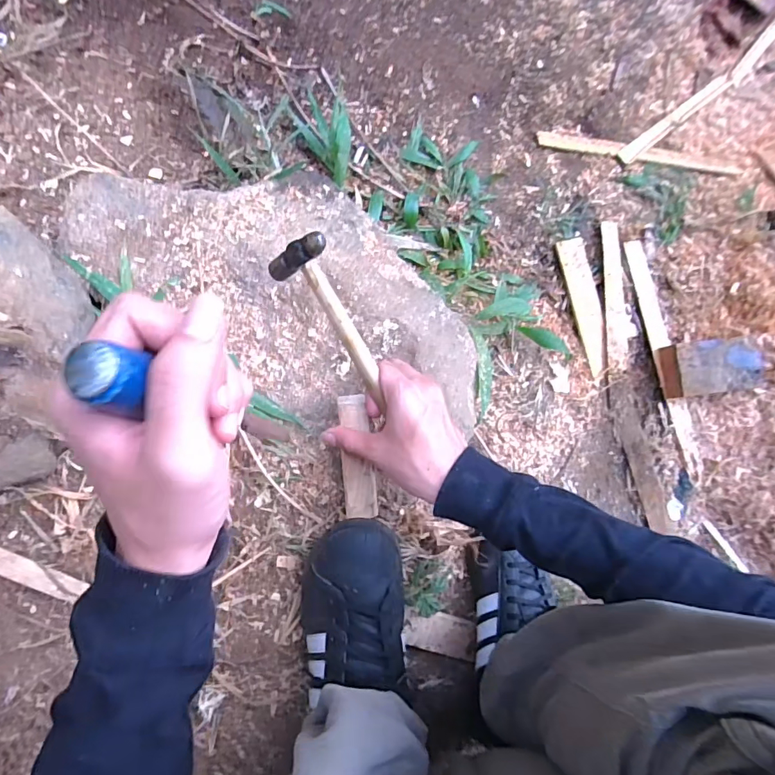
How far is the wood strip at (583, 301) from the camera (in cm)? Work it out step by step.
Endpoints: (566, 239), (602, 375)
Physical span ≈ 22.1 cm
Span in pixels = √((602 − 566)² + (375 − 239)²) = 141 px
Focal length ≈ 460 px
Distance from the camera = focal length × physical span / span in pixels = 460 × 22.1 / 141 = 72.1 cm
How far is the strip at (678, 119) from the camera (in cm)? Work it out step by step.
Endpoints: (620, 161), (730, 78)
Physical span ≈ 25.2 cm
Span in pixels = √((730 − 620)² + (161 − 78)²) = 138 px
Distance from the camera = focal length × physical span / span in pixels = 460 × 25.2 / 138 = 84.0 cm
